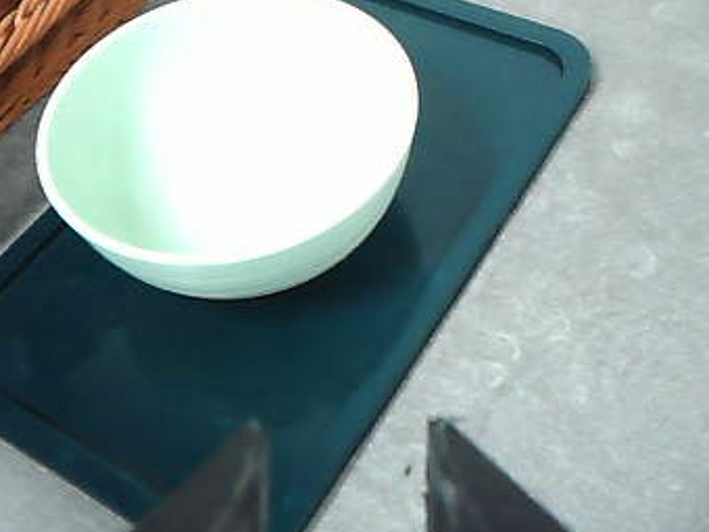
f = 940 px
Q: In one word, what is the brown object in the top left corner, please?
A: Basket
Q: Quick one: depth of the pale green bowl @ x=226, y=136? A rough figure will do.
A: It's about 37 cm away.
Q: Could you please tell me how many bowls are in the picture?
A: Just one
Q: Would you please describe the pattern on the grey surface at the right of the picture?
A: The grey surface has a mottled look with faint, lighter marks.
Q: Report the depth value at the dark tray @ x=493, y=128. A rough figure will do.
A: 39 cm from the camera.
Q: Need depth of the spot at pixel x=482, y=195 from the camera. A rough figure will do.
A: Around 37 cm.
